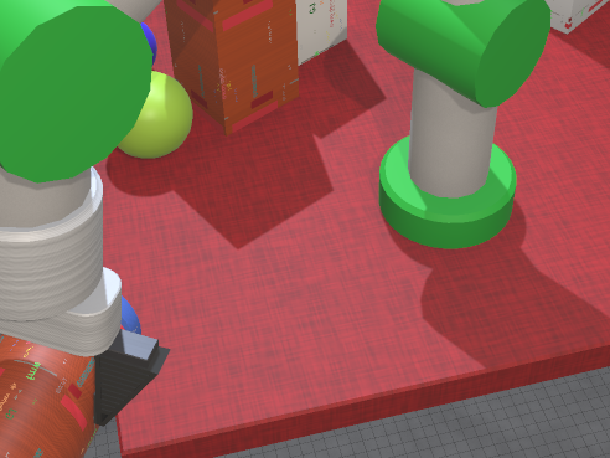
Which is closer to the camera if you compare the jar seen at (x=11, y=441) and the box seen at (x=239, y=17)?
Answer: The jar.
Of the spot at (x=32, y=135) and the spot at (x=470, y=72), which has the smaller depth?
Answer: The spot at (x=32, y=135).
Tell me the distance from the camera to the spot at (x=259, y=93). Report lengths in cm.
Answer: Roughly 84.7 centimeters.
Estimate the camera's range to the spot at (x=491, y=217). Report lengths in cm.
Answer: Roughly 74.4 centimeters.
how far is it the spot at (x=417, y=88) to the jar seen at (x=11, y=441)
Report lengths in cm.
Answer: Roughly 35.3 centimeters.
